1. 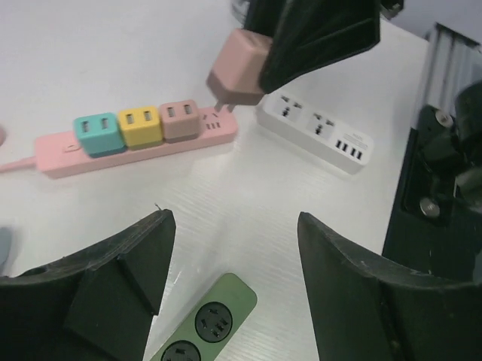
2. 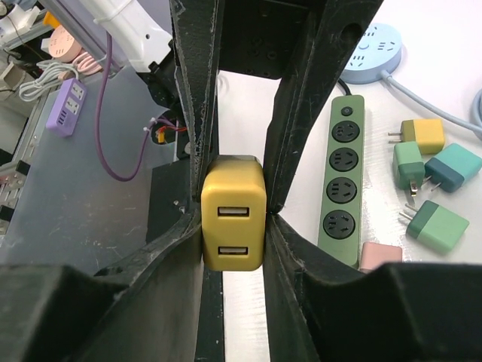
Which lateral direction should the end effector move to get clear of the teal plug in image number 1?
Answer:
right
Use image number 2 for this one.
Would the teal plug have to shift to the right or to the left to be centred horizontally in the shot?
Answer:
left
